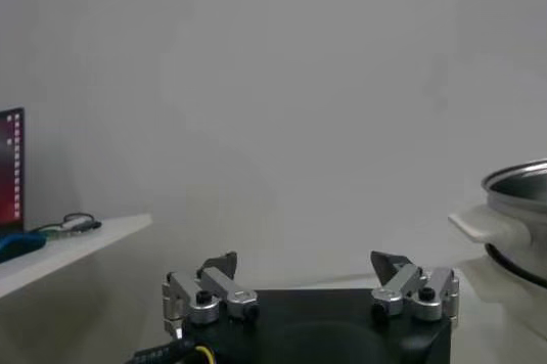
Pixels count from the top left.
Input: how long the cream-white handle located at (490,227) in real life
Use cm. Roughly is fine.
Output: 8 centimeters.
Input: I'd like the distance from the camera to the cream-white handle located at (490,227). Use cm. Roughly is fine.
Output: 31 centimeters.
